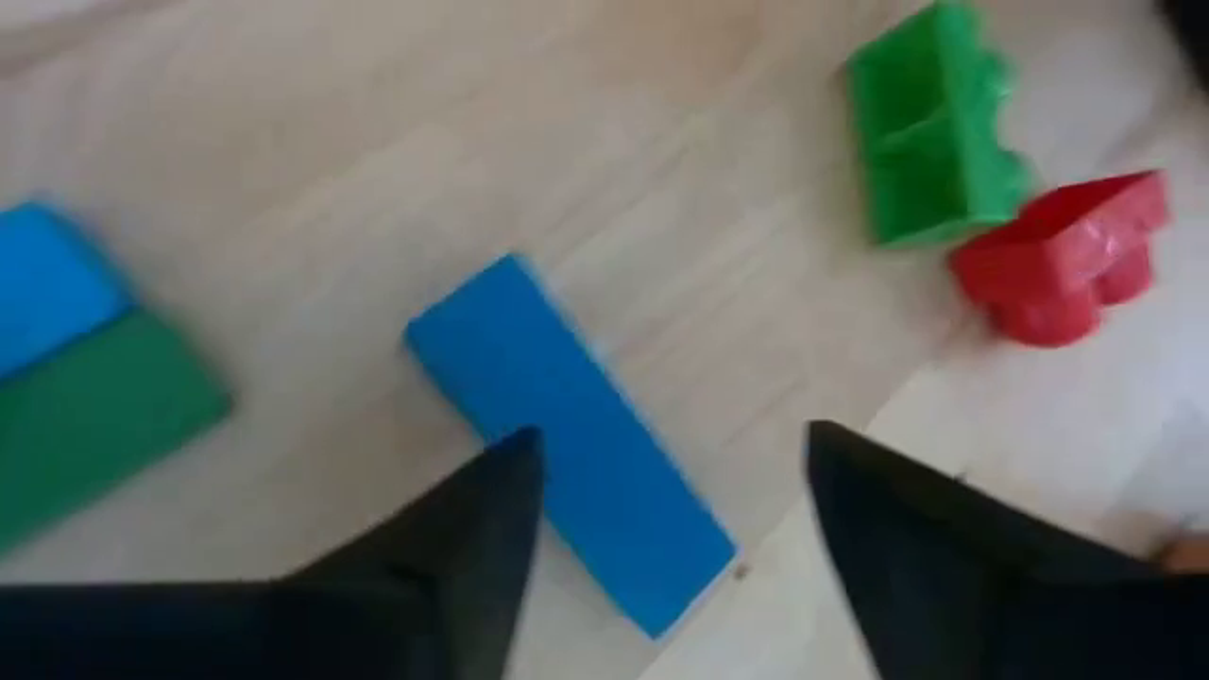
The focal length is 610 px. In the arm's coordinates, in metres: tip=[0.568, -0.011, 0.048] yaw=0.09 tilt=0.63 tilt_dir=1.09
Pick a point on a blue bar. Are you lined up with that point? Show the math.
Blue bar: pixel (567, 441)
Spot straight below the gripper: (614, 446)
Error right in the image: about -0.010 m
Error up in the image: about 0.001 m
Image right, in the arm's axes = (cos(yaw), sin(yaw)) = (cos(0.09), sin(0.09)) = (0.996, 0.090)
Image up, in the arm's axes = (-sin(yaw), cos(yaw)) = (-0.090, 0.996)
Move = error right * image right + error up * image up = -0.010 * (0.996, 0.090) + 0.001 * (-0.090, 0.996) = (-0.010, 0.000) m
New position = tip + move = (0.568, -0.011) + (-0.010, 0.000) = (0.558, -0.011) m
Distance to move = sqrt((-0.010)^2 + 0.000^2) = 0.010 m
Lined up (within 0.02 m)? 0.010 < 0.02, so yes
